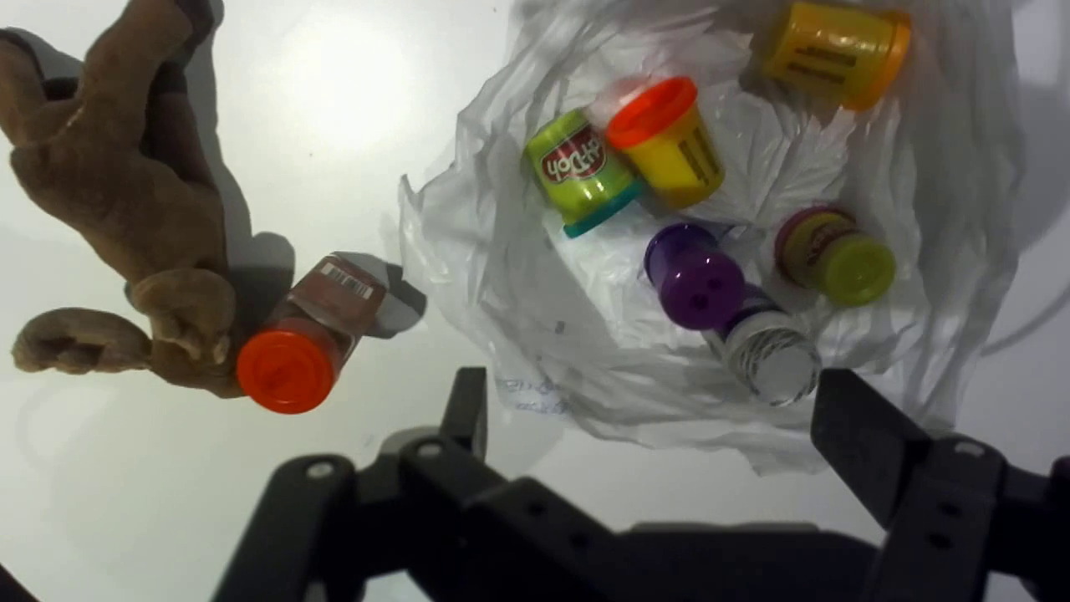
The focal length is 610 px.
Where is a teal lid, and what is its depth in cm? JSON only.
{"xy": [603, 213], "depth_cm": 31.9}
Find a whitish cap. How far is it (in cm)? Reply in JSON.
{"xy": [774, 359], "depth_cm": 31.1}
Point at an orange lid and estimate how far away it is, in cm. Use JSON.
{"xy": [654, 113], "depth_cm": 31.4}
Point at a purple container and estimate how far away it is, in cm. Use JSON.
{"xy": [699, 288], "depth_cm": 32.6}
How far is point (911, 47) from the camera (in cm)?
30.5
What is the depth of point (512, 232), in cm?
35.0
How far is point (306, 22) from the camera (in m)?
0.325
